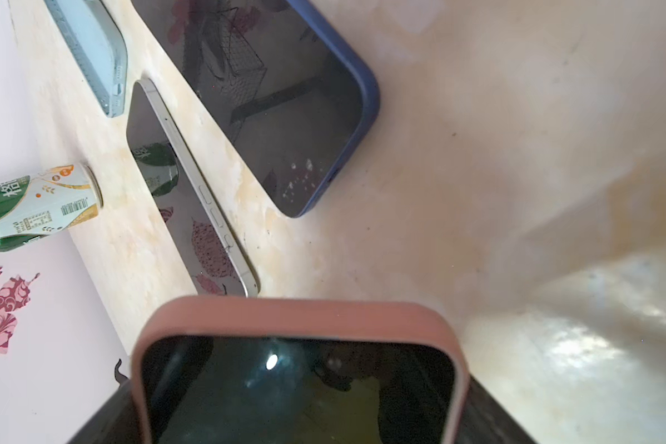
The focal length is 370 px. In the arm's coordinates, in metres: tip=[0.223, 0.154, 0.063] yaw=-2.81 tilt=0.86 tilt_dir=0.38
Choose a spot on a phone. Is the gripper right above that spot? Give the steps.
Phone: pixel (284, 87)
Going straight down, the gripper lands at: (418, 296)
Offset right in the picture ~ -0.057 m
Offset up in the picture ~ 0.056 m
Picture right, in the arm's axes = (cos(yaw), sin(yaw)) = (cos(-2.81), sin(-2.81)) = (-0.946, -0.326)
Picture up, in the arm's axes = (-sin(yaw), cos(yaw)) = (0.326, -0.946)
Move = offset right * picture right + offset up * picture up = -0.057 * (-0.946, -0.326) + 0.056 * (0.326, -0.946) = (0.072, -0.034) m
Target = tip + move = (0.223, 0.154) + (0.072, -0.034) = (0.295, 0.120) m
Distance to move = sqrt(0.072**2 + (-0.034)**2) = 0.080 m
Lined up (within 0.02 m)? 0.080 >= 0.02, so no
